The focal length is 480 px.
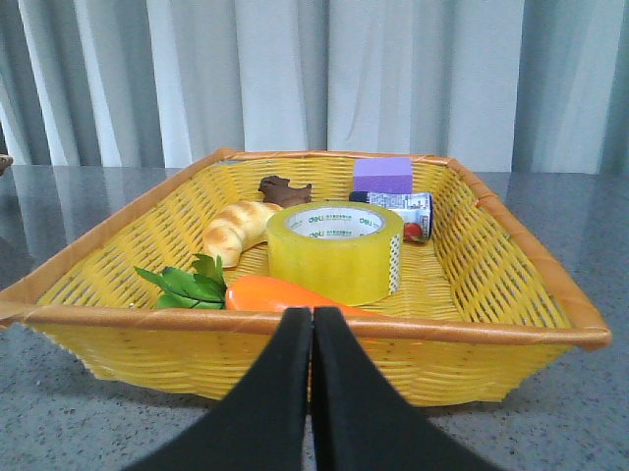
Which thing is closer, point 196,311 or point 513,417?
point 196,311

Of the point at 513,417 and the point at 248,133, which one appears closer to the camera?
the point at 513,417

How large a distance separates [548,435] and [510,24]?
0.551 metres

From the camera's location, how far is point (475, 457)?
0.198ft

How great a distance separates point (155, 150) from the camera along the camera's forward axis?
0.800 m

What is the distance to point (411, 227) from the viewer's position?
0.445m

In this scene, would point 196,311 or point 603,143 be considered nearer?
point 196,311

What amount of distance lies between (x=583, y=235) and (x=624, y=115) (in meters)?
0.296

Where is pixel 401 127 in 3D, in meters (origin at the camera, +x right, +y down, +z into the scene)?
(0.130, -0.140, 0.698)

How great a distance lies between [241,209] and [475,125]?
0.411 metres

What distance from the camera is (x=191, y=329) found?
0.692 feet

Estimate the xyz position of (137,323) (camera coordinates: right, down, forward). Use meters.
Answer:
(-0.075, 0.043, 0.210)

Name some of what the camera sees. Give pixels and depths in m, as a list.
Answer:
- orange carrot [286,292]: 0.300 m

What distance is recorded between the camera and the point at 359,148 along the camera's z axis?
0.719 m

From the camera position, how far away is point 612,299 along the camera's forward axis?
381mm

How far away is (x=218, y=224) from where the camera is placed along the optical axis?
423 mm

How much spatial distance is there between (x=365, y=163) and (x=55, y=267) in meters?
0.332

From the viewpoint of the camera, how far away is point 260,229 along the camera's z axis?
0.445 meters
